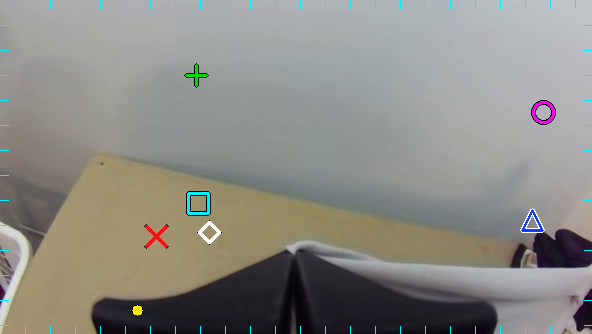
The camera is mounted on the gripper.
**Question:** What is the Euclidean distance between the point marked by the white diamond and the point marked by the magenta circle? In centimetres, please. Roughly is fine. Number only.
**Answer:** 75

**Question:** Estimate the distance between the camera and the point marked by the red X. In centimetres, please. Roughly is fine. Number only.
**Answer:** 40

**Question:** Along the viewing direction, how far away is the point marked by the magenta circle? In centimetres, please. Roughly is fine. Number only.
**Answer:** 50

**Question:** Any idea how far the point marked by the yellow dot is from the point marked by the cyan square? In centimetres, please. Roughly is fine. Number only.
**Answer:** 47

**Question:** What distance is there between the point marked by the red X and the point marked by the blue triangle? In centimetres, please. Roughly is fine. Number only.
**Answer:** 106

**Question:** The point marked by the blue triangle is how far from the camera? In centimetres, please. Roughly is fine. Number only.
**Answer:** 75

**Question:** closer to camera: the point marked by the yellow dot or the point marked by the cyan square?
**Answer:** point marked by the yellow dot

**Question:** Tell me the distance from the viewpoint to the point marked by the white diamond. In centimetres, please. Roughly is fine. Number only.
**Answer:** 44

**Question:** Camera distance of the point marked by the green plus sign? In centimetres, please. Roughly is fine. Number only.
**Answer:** 43

